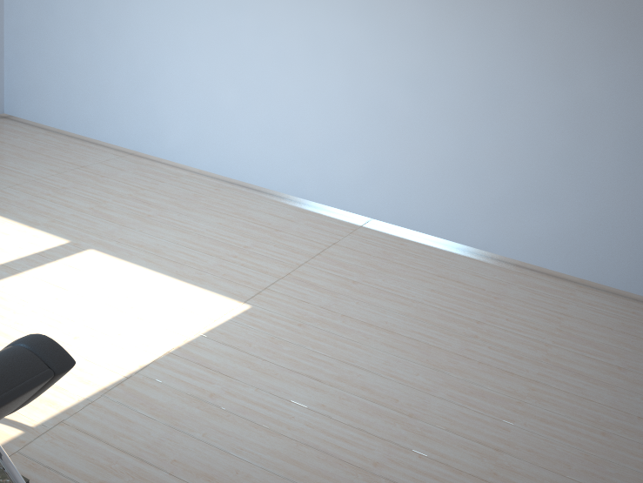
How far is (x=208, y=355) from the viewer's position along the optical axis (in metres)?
3.95

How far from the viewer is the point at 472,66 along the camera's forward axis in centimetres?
548

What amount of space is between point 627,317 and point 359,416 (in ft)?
7.86

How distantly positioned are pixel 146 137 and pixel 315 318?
3186 mm

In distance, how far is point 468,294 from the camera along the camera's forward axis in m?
5.12

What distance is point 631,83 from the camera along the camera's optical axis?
5066 mm

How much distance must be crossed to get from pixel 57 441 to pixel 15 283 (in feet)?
4.97

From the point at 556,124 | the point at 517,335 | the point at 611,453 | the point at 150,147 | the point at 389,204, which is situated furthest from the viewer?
the point at 150,147

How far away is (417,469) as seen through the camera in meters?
3.33

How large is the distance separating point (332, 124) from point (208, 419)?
10.5ft

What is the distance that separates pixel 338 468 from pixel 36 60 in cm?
556

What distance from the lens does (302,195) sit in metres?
6.38

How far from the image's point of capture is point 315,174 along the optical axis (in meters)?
6.27

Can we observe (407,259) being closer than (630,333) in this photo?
No

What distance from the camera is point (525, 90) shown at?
537 centimetres

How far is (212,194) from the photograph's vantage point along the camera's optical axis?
6304 mm

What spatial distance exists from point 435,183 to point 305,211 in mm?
1081

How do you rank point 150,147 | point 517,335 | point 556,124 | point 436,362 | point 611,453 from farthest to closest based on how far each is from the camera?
point 150,147 > point 556,124 > point 517,335 > point 436,362 > point 611,453

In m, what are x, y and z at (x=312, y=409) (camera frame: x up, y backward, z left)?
(-0.78, -3.64, 0.04)

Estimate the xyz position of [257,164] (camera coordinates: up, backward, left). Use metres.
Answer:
(0.65, -6.48, 0.54)

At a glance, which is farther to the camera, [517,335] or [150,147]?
[150,147]

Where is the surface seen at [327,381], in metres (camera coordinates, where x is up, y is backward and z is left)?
(-0.70, -3.88, -0.03)

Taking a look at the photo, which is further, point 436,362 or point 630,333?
point 630,333
